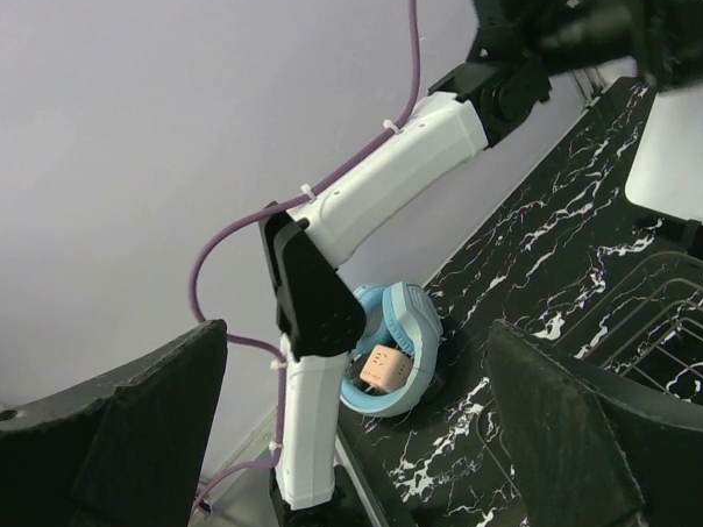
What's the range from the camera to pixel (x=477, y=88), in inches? Pixel (x=477, y=88) sits about 15.0in away.
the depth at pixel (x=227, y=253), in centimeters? It's about 69.9cm away.
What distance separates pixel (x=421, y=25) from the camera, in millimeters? Roughly 665mm.
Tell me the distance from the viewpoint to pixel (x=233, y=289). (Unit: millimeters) About 726mm.
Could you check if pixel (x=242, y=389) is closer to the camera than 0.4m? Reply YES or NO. NO
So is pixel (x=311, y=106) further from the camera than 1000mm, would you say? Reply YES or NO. NO
